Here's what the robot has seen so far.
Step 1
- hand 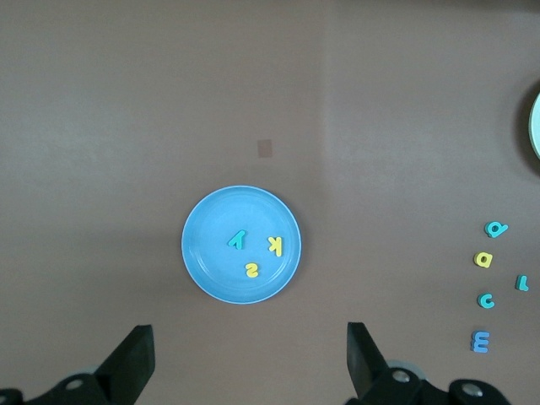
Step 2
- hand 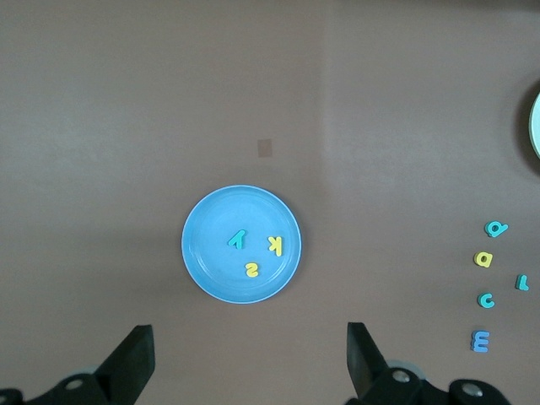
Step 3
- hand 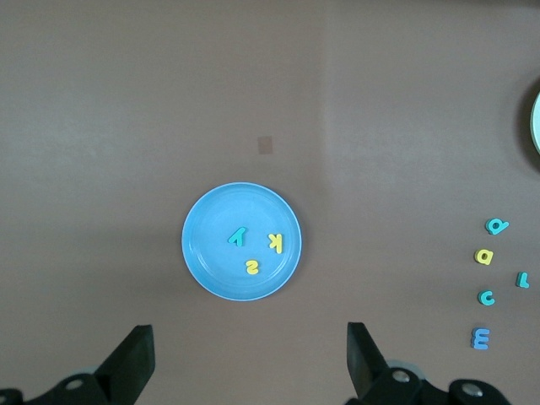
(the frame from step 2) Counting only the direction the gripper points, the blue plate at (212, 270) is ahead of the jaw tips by 391 millimetres.
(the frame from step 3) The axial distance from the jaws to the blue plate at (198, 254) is 389 millimetres.
